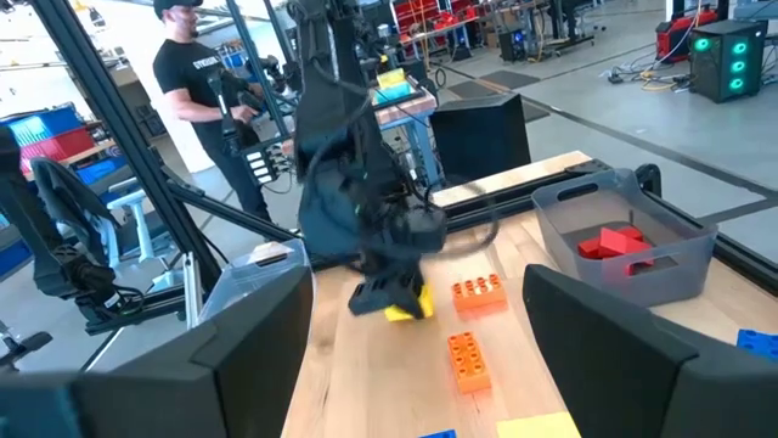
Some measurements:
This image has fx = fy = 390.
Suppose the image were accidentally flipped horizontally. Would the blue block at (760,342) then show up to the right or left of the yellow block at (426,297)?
Left.
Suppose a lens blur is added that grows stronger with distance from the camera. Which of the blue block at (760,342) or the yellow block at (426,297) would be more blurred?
The yellow block.
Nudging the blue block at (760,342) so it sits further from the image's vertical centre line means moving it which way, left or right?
Right.
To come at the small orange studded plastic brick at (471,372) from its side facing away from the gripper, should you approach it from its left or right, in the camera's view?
Right.
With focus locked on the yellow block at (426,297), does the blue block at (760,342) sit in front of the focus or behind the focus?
In front of the focus.
